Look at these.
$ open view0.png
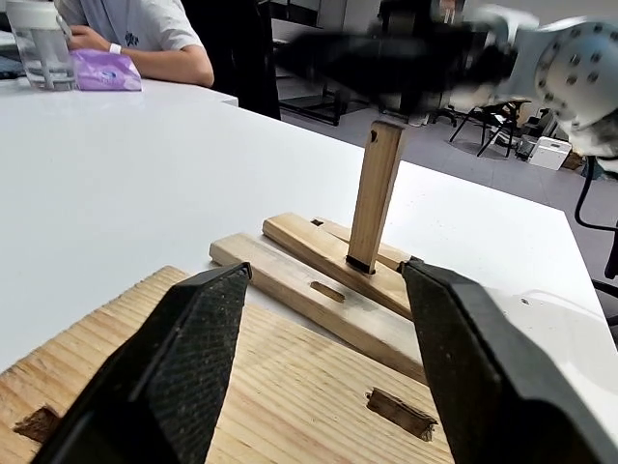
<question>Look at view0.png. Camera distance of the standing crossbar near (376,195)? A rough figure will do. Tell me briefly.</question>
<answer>Maybe 0.21 m.</answer>
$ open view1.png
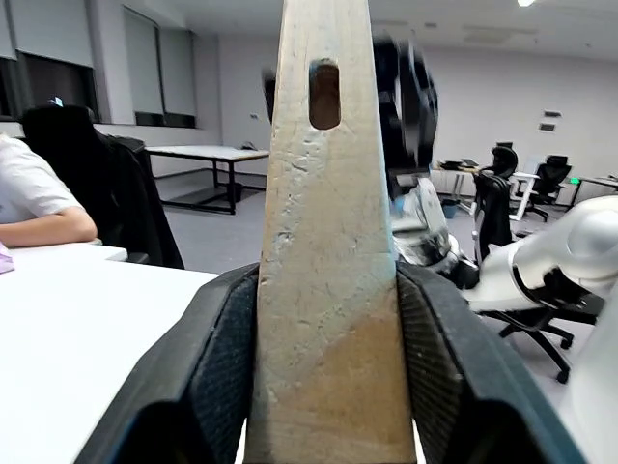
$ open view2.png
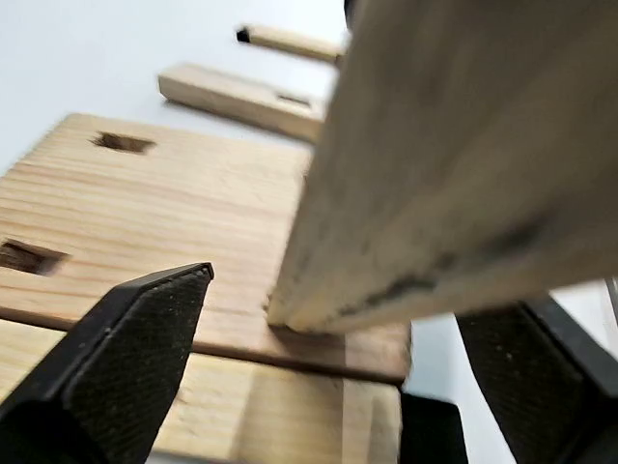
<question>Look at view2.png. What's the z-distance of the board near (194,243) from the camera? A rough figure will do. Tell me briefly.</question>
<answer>It's 0.14 m away.</answer>
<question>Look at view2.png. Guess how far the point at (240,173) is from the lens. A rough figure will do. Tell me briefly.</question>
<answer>It's about 0.17 m away.</answer>
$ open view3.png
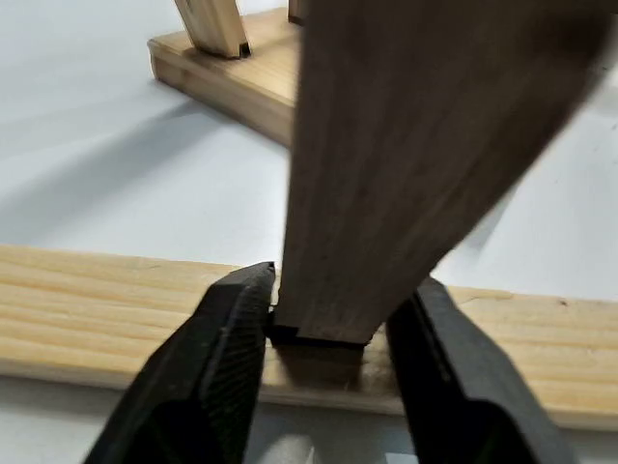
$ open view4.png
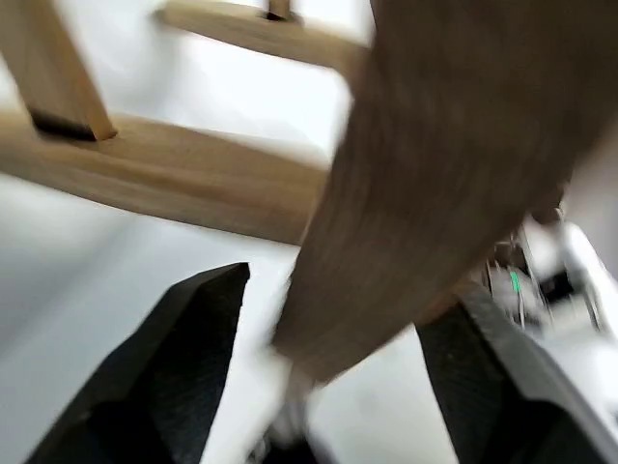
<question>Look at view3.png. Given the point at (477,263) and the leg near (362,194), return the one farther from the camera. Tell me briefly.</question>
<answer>My answer is the point at (477,263).</answer>
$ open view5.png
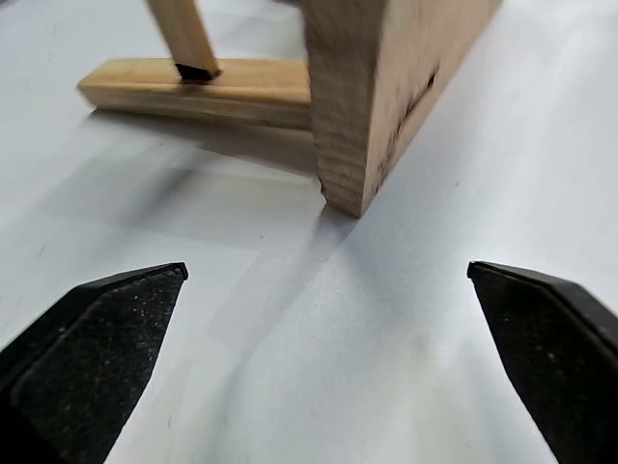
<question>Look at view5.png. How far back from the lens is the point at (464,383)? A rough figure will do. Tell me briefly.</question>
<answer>That's 0.11 m.</answer>
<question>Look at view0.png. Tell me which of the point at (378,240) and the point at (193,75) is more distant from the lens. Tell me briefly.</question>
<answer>It's the point at (193,75).</answer>
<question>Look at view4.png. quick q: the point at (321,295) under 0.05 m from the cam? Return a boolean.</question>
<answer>False</answer>
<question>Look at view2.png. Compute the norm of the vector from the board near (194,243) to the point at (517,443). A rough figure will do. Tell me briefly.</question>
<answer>Around 0.13 m, point to point.</answer>
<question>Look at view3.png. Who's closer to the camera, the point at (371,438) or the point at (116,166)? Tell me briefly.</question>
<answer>The point at (371,438) is closer to the camera.</answer>
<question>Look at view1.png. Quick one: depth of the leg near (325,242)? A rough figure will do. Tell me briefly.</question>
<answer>Maybe 0.08 m.</answer>
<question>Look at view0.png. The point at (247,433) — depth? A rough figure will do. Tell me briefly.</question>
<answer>0.13 m, roughly.</answer>
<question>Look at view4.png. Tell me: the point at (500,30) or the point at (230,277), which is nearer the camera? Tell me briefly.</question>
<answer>The point at (500,30), by the look of it.</answer>
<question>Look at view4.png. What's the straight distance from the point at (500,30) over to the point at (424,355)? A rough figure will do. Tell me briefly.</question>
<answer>The distance is about 0.07 m.</answer>
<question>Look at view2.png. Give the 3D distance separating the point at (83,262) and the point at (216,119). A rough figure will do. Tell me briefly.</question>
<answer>approx 0.16 m</answer>
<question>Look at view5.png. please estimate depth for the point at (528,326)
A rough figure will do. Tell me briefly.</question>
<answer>It's 0.07 m away.</answer>
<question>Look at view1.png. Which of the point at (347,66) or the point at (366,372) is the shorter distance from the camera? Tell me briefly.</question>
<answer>The point at (366,372) is nearer.</answer>
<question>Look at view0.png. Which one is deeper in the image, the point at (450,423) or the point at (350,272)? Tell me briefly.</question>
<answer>My answer is the point at (350,272).</answer>
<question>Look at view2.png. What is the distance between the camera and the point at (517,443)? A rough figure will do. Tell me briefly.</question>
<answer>Roughly 0.06 m.</answer>
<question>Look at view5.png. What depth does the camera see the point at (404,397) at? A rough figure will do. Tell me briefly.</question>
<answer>0.11 m.</answer>
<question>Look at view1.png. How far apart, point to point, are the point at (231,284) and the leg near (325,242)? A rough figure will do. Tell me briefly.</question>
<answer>I'd say 0.03 m.</answer>
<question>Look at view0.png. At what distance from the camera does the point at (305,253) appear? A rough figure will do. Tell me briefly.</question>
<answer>0.26 m.</answer>
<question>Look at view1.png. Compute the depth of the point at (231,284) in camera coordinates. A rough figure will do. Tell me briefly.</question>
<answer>Roughly 0.07 m.</answer>
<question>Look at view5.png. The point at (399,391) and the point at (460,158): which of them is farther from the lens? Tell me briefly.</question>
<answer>The point at (460,158), by depth.</answer>
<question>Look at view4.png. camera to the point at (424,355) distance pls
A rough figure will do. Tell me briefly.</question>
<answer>Looks like 0.08 m.</answer>
